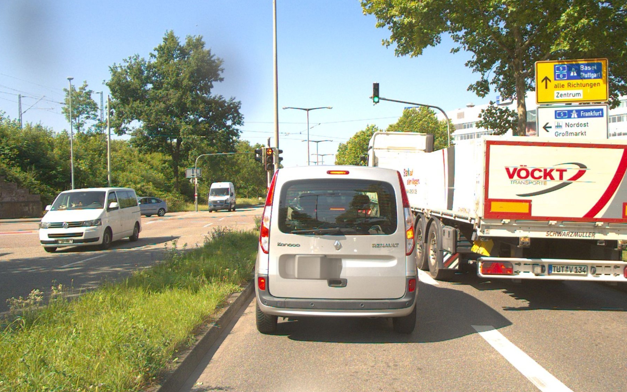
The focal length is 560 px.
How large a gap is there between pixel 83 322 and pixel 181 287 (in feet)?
6.43

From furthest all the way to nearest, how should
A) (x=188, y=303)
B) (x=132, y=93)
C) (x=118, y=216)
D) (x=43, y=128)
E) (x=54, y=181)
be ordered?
(x=132, y=93), (x=43, y=128), (x=54, y=181), (x=118, y=216), (x=188, y=303)

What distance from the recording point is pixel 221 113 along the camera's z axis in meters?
73.8

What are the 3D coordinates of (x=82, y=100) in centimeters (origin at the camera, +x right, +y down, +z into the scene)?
(-2282, -896, 5604)

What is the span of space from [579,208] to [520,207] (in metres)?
0.99

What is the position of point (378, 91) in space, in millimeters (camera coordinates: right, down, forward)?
(2789, -4272, 24089)

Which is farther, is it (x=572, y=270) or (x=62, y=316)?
(x=572, y=270)

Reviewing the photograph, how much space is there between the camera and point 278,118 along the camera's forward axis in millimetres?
24368

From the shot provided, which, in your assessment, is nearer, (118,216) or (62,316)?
(62,316)

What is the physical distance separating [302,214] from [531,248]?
5.45 meters

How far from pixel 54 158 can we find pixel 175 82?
1025 inches

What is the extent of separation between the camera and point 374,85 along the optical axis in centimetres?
2408

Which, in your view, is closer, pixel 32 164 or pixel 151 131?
pixel 32 164

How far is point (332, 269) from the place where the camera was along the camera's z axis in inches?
226

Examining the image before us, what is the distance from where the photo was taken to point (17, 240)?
75.0 ft

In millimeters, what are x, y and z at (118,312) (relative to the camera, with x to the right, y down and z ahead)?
(-2026, 1150, 5899)

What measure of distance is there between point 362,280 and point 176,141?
71.4 meters

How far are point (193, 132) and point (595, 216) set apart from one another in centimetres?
6508

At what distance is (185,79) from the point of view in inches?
2735

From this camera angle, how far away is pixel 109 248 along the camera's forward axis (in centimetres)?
1792

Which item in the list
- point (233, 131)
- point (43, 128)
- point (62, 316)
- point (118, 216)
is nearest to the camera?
point (62, 316)

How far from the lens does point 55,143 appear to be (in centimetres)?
5393

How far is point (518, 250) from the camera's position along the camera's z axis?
33.1 feet
